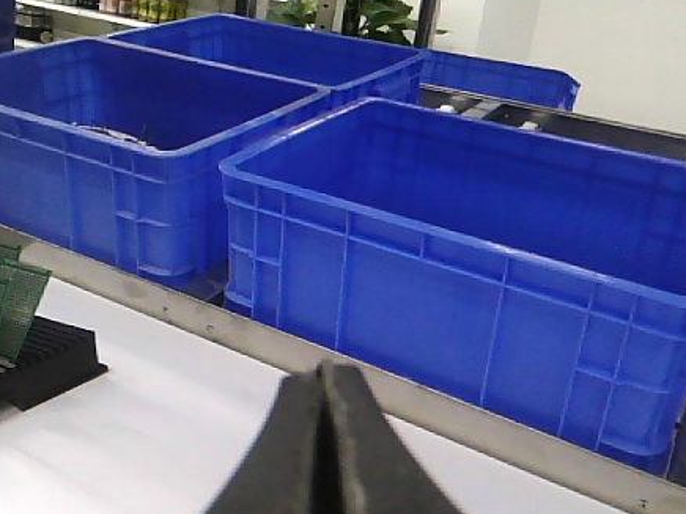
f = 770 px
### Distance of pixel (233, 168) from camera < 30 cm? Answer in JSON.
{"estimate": false}

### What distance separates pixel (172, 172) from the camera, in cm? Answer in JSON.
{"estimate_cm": 73.1}

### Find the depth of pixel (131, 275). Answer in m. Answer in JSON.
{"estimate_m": 0.797}

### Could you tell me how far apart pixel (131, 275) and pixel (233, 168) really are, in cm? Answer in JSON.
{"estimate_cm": 18.6}

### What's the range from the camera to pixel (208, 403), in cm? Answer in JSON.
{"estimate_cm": 66.0}

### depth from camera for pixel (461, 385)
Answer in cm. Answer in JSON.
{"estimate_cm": 66.2}

